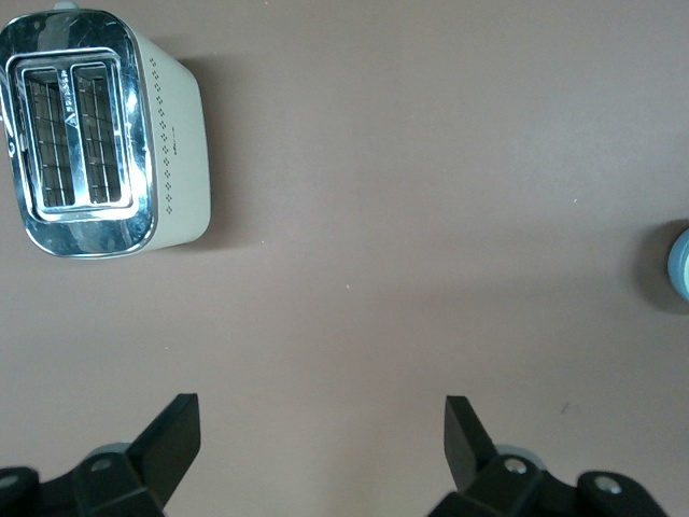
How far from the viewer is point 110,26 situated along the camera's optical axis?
0.416 metres

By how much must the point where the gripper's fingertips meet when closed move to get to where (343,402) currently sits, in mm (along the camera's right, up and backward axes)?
(4, -151, -475)

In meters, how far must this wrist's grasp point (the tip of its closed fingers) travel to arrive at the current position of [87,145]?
0.431

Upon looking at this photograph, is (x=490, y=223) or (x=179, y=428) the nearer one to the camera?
(x=179, y=428)

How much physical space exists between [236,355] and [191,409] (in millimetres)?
515

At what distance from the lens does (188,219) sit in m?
0.524

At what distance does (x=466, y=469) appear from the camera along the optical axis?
12.3 centimetres

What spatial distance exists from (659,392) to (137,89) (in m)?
0.792

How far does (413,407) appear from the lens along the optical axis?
2.080ft

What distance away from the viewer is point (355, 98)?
0.582 metres

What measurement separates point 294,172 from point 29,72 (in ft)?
1.027

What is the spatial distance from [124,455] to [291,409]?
561 millimetres

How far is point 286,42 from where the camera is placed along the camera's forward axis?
57.8 centimetres

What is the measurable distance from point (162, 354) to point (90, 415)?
162 millimetres

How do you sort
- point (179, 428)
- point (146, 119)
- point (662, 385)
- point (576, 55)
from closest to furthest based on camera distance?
point (179, 428) < point (146, 119) < point (576, 55) < point (662, 385)

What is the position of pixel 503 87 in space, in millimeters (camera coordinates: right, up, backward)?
(213, 241, -569)

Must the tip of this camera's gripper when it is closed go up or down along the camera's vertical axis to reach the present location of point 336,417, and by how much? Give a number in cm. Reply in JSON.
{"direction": "down", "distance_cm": 17.6}

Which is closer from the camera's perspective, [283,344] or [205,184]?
[205,184]

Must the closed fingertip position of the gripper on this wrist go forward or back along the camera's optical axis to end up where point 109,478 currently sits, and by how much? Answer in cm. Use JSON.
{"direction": "back", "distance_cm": 6.0}

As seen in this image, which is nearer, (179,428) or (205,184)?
(179,428)

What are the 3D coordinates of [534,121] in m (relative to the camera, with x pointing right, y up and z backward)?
(0.258, 0.196, -0.572)

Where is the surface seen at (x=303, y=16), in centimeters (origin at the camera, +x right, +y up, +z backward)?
(-6.2, 34.1, -57.3)

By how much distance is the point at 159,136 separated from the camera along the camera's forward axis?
45.1cm

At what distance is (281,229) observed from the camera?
61.1cm

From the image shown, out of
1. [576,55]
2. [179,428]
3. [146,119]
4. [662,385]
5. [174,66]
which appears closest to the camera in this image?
[179,428]

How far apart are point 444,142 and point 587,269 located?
274 mm

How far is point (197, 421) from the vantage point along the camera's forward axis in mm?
167
